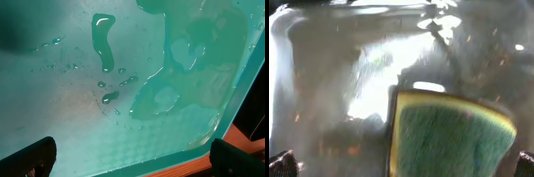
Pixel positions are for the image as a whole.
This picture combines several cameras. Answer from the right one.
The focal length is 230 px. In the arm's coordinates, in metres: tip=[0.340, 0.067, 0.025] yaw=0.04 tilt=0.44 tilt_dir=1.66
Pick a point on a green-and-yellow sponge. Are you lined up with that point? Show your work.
Green-and-yellow sponge: at (453, 147)
Where the gripper would land: (405, 150)
Gap right in the image ≈ 0.022 m
Gap up in the image ≈ 0.003 m
Image right, in the arm's axes = (cos(yaw), sin(yaw)) = (cos(0.04), sin(0.04)) = (0.999, 0.040)
Image up, in the arm's axes = (-sin(yaw), cos(yaw)) = (-0.040, 0.999)
Move = gap right × image right + gap up × image up = 0.022 × (0.999, 0.040) + 0.003 × (-0.040, 0.999) = (0.022, 0.004) m
Goal = tip + move = (0.340, 0.067) + (0.022, 0.004) = (0.362, 0.071) m
Length of the move = √(0.022² + 0.004²) = 0.022 m
Lined up (within 0.02 m)? 0.022 ≥ 0.02, so no
